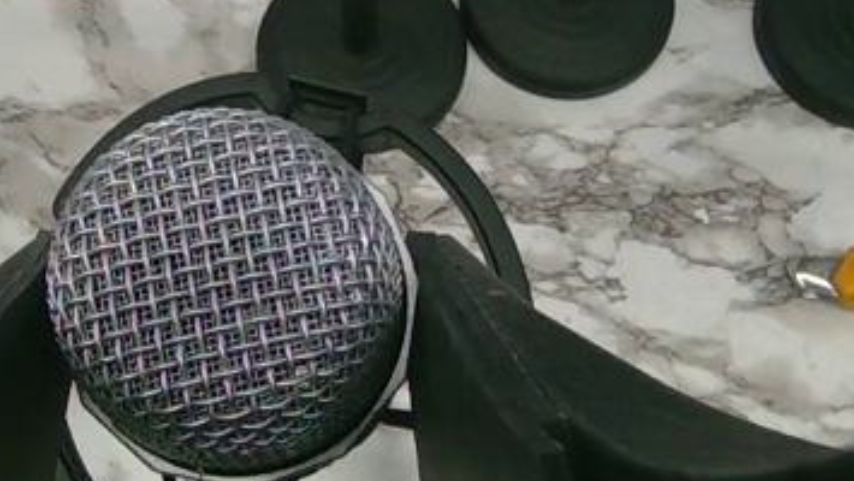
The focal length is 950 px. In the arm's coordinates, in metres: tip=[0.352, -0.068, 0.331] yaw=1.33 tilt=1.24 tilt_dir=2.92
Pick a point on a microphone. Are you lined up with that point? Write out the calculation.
Microphone: pixel (229, 272)
Spot straight below the gripper: (252, 257)
Offset right in the image ~ 0.000 m
Offset up in the image ~ -0.009 m
Image right, in the arm's axes = (cos(yaw), sin(yaw)) = (cos(1.33), sin(1.33)) = (0.238, 0.971)
Image up, in the arm's axes = (-sin(yaw), cos(yaw)) = (-0.971, 0.238)
Move = offset right * image right + offset up * image up = 0.000 * (0.238, 0.971) + (-0.009) * (-0.971, 0.238) = (0.009, -0.002) m
Goal = tip + move = (0.352, -0.068) + (0.009, -0.002) = (0.361, -0.070) m
Distance to move = sqrt(0.009**2 + (-0.002)**2) = 0.009 m
Lined up (within 0.02 m)? 0.009 < 0.02, so yes
